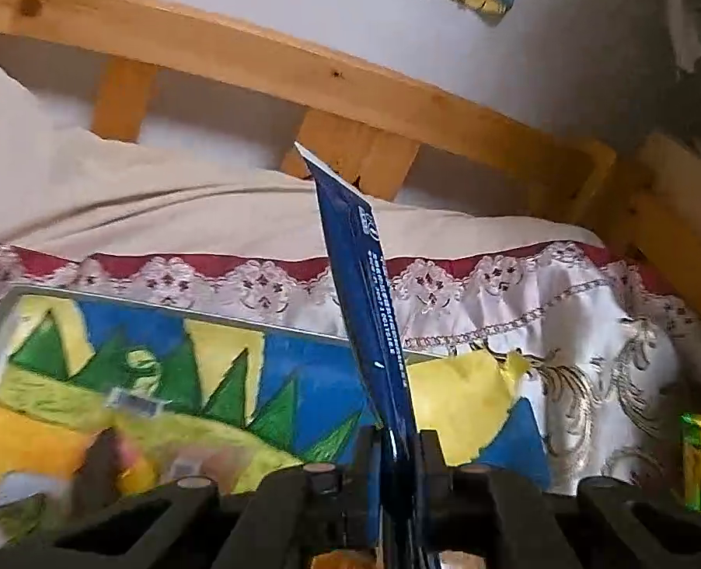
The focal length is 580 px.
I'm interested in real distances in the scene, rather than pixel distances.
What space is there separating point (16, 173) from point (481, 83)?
1.493 ft

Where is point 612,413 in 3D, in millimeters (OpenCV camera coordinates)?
(187, 93, 377)

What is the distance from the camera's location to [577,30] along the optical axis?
0.554 m

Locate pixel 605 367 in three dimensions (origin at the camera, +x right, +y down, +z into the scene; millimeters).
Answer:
(184, 60, 387)

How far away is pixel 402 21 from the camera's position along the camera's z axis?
20.71 inches

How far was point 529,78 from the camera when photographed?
1.909ft

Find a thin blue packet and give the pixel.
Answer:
(369, 308)

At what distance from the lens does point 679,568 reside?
0.058 meters

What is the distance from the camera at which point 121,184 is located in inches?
16.40

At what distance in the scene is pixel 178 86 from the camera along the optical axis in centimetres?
46.9

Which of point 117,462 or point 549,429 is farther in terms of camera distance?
point 549,429

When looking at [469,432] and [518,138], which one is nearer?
[469,432]

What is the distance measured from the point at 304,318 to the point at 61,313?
0.168 meters

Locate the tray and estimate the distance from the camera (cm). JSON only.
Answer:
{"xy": [28, 409], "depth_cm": 29.6}

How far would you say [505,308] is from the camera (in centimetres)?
45.7

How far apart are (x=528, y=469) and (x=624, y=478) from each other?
0.078 meters

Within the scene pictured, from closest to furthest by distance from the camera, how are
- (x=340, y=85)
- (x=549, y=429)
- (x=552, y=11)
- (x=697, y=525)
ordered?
(x=697, y=525) → (x=549, y=429) → (x=340, y=85) → (x=552, y=11)

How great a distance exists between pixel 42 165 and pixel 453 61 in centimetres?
40.3

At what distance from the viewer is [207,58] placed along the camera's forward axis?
454 millimetres
